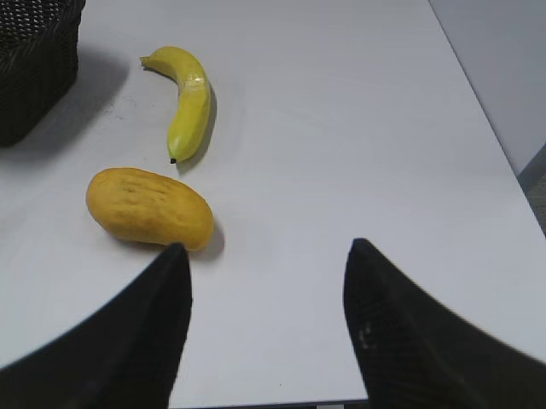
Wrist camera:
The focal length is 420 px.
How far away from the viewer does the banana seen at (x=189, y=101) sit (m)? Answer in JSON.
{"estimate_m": 0.433}
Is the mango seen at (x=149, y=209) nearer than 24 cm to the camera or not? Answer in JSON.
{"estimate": false}
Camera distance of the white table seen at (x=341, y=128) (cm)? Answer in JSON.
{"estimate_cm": 45.7}
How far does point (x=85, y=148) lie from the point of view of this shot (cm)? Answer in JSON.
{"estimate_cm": 43.2}
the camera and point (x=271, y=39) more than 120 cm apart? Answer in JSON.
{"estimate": false}
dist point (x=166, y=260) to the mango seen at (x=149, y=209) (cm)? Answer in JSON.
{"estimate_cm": 23.8}
